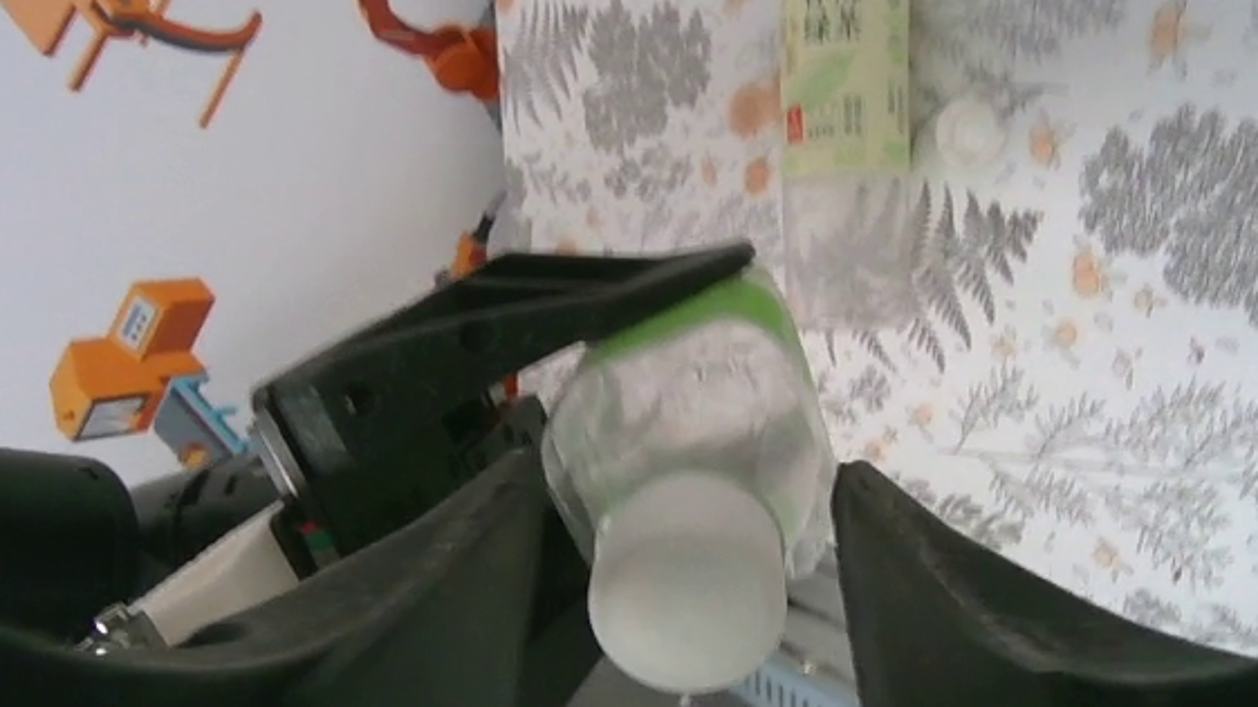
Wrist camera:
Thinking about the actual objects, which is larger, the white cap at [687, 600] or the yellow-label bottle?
the yellow-label bottle
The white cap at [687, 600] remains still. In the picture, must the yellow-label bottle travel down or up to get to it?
down
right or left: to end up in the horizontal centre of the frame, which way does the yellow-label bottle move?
left
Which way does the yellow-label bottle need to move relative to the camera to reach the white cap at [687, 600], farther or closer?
closer
